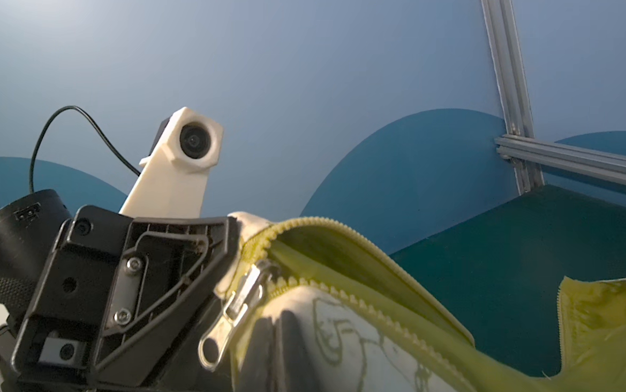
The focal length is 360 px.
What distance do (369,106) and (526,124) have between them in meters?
0.318

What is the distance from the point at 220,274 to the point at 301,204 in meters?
0.563

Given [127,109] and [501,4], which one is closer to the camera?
[127,109]

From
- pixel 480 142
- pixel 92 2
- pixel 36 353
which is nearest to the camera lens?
pixel 36 353

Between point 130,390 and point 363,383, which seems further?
point 130,390

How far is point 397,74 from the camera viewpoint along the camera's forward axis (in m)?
0.688

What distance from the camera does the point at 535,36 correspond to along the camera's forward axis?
662 mm

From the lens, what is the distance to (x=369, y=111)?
27.27 inches

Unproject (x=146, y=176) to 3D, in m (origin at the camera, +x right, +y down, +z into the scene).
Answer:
(-0.093, -0.011, 0.192)

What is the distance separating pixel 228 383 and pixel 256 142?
1.702 feet

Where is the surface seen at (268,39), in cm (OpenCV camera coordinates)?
(-7.9, -26.0, 60.1)

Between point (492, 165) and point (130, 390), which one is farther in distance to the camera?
point (492, 165)

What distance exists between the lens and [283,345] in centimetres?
8.4

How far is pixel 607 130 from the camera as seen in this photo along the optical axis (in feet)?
2.082

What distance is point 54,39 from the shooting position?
50.1 cm

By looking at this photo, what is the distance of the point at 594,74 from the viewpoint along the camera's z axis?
0.609 metres

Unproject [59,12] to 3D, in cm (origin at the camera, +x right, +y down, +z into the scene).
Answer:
(-40.6, -27.2, 49.1)

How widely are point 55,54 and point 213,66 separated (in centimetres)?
25.6

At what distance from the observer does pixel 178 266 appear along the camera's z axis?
0.531 feet

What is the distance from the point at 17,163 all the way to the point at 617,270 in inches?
34.89

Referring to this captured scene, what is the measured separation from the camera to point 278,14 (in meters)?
0.593

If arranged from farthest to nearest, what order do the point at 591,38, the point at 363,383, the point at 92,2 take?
the point at 591,38 → the point at 92,2 → the point at 363,383

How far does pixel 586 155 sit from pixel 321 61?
45.8 centimetres
